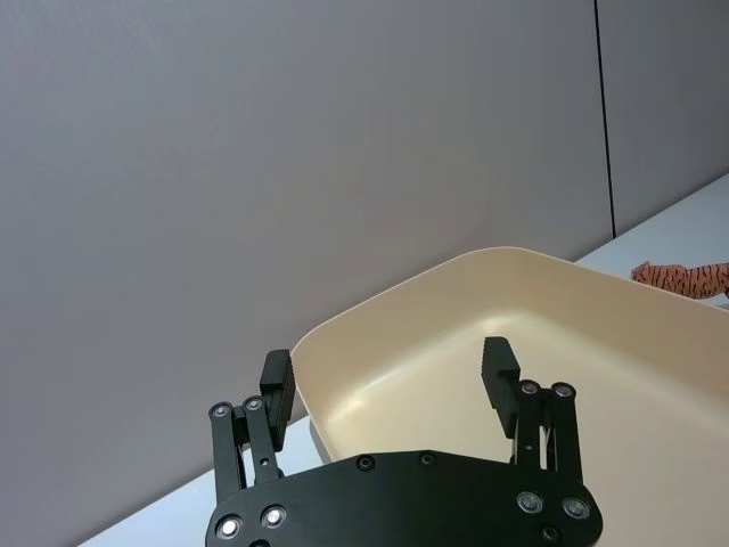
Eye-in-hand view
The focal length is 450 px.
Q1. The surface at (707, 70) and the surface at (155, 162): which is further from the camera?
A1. the surface at (707, 70)

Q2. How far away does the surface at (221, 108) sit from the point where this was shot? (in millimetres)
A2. 326 millimeters

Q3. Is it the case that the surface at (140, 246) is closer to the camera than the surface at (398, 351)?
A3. yes

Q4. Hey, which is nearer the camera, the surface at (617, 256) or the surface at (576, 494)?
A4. the surface at (576, 494)

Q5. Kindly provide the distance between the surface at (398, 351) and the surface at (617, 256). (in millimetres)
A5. 286 millimeters

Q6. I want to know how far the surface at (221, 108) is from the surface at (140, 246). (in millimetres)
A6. 116 millimeters

